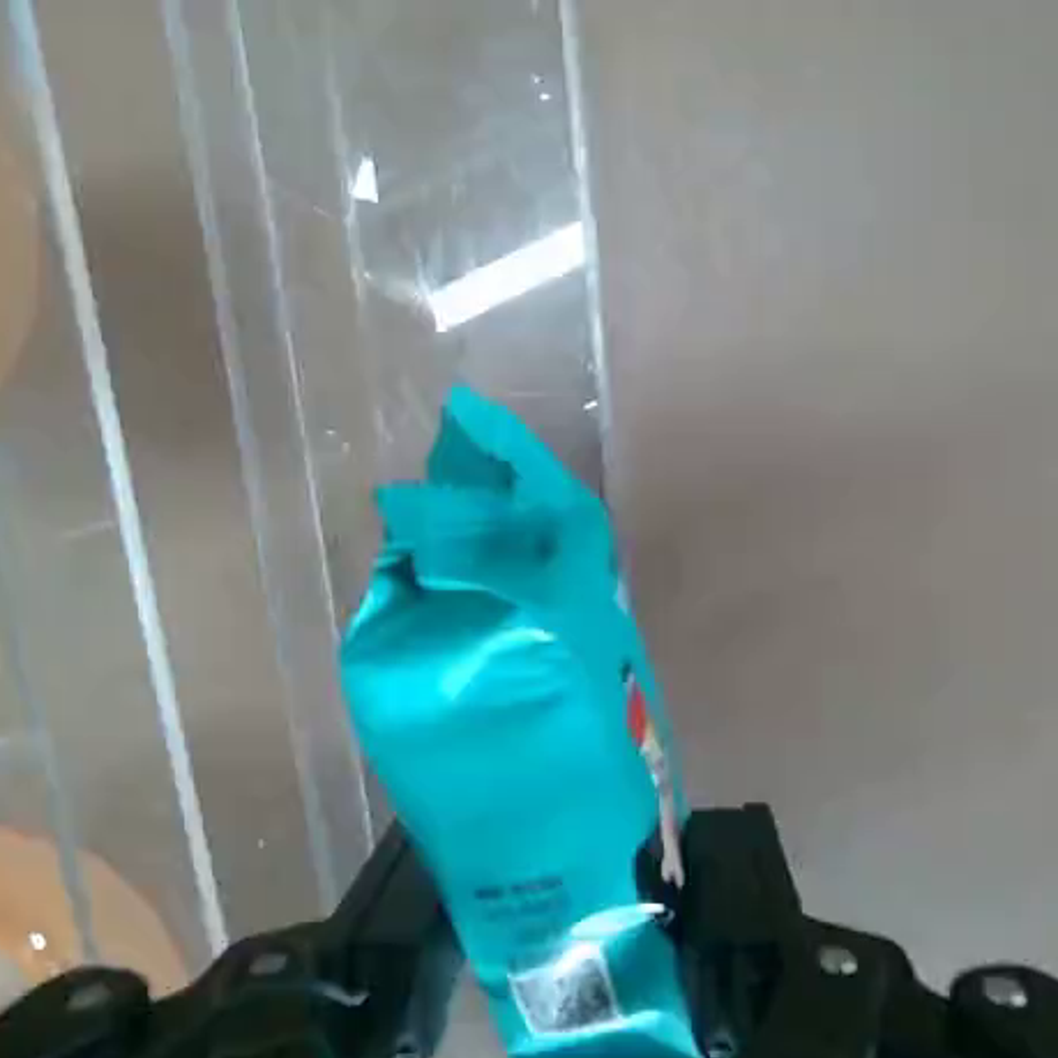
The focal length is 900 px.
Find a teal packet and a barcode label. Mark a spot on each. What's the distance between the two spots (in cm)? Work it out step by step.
Teal packet: at (501, 685), depth ≈ 9.7 cm
Barcode label: at (561, 996), depth ≈ 11.2 cm
Gap in the image plane ≈ 4.2 cm
Depth gap = 11.2 - 9.7 = 1.5 cm
Straight-line distance = √(gap in the image plane² + depth gap²) = √(4.2² + 1.5²) = 4.5 cm
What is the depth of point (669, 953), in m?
0.11
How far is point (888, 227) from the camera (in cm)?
20.2
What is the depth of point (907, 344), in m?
0.21
